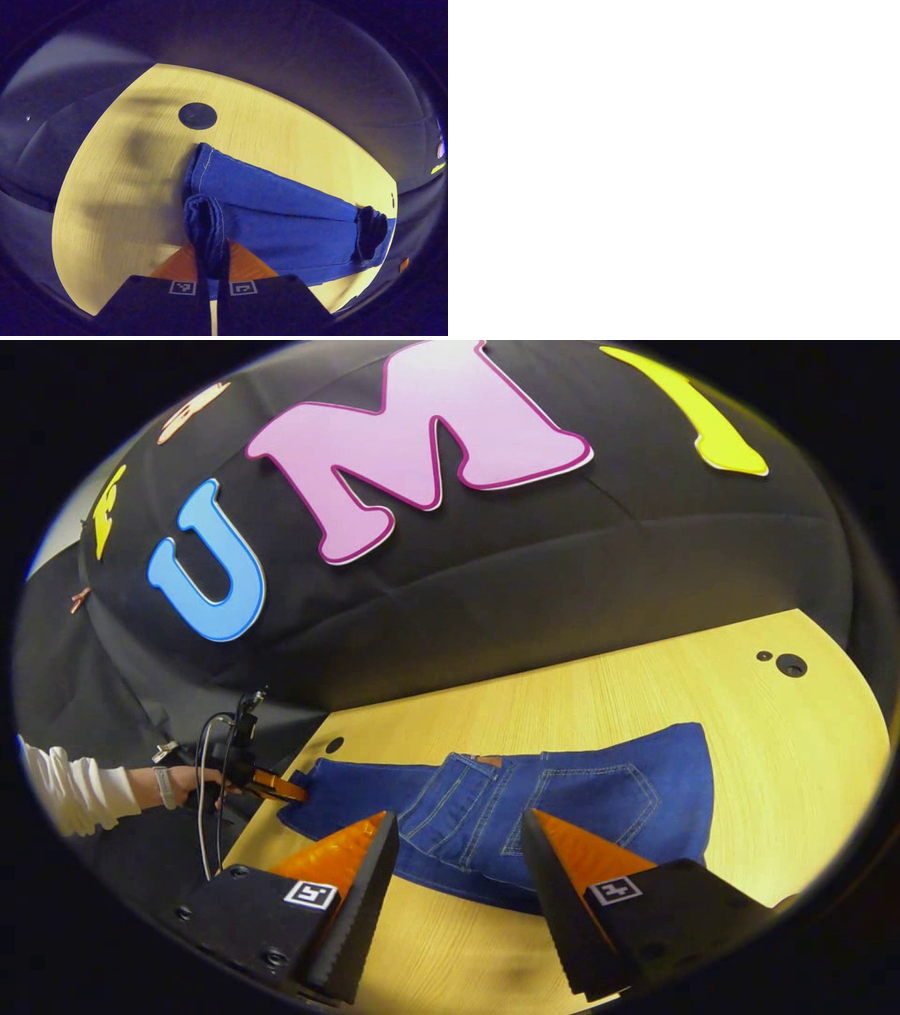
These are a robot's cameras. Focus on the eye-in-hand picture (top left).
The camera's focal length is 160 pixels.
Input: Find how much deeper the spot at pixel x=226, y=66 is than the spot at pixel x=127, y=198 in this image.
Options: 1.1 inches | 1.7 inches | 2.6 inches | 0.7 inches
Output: 2.6 inches
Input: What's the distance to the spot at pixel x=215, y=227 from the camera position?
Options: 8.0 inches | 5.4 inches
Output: 5.4 inches
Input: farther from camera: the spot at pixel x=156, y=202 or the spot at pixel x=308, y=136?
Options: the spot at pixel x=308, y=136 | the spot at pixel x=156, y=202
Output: the spot at pixel x=308, y=136
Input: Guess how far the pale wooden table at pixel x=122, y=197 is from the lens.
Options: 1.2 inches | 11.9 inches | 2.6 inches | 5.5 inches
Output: 5.5 inches
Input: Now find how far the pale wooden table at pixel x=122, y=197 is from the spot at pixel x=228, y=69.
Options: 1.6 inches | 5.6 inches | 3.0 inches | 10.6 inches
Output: 10.6 inches
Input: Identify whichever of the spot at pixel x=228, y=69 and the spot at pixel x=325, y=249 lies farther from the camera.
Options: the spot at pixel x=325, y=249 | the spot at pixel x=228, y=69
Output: the spot at pixel x=228, y=69
